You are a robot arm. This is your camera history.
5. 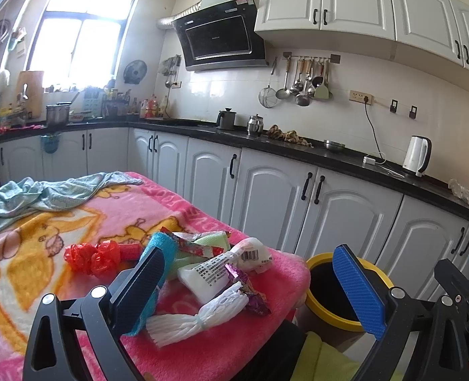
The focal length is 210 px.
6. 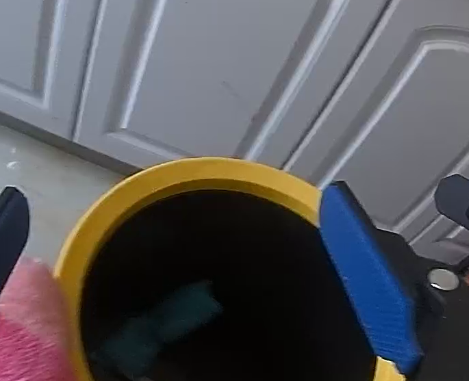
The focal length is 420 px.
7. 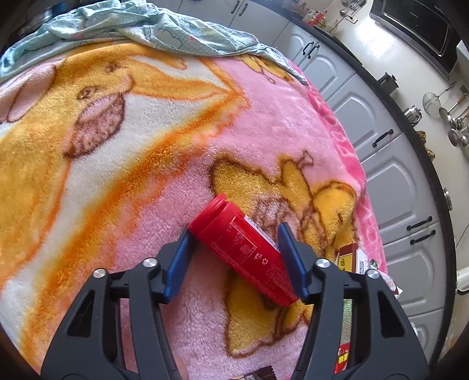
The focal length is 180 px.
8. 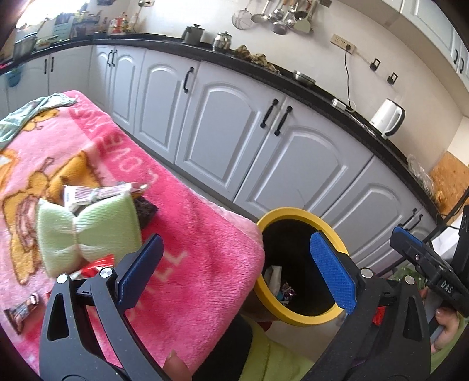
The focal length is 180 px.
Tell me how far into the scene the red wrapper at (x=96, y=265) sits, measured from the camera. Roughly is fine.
118 mm.
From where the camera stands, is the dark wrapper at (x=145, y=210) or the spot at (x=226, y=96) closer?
The dark wrapper at (x=145, y=210).
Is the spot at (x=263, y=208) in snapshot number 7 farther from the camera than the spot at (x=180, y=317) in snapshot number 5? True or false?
False.
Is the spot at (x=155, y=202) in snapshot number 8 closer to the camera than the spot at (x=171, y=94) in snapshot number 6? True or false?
True.
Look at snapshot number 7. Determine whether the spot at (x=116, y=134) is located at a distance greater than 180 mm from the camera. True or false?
False.
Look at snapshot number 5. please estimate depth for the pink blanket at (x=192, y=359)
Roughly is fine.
182 mm.
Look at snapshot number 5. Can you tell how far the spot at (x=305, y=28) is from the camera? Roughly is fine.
893 mm.
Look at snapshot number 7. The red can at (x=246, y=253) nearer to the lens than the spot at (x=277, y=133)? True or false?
True.
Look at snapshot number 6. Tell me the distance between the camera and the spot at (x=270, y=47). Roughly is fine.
603 mm.
